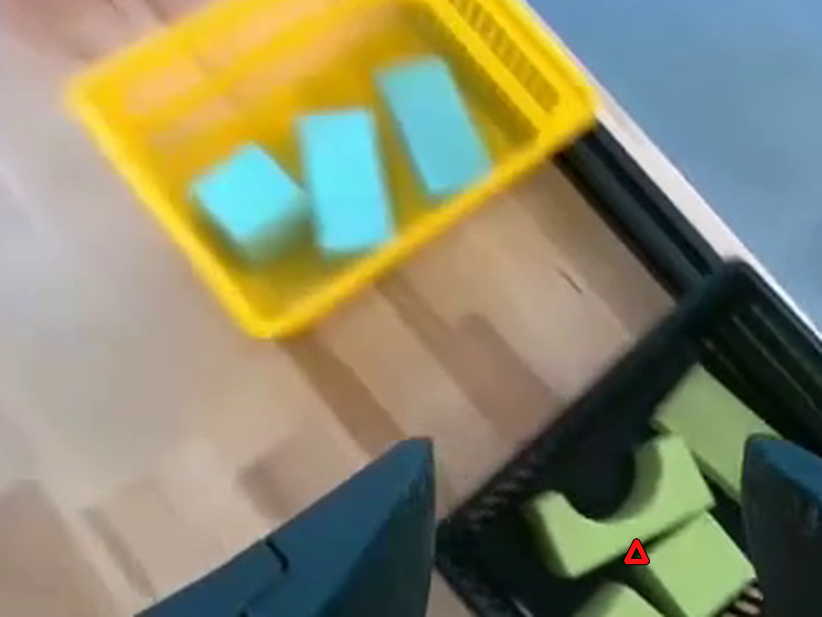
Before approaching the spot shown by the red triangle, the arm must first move 3.1 cm right and 12.2 cm down.
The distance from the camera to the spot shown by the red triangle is 29.4 cm.
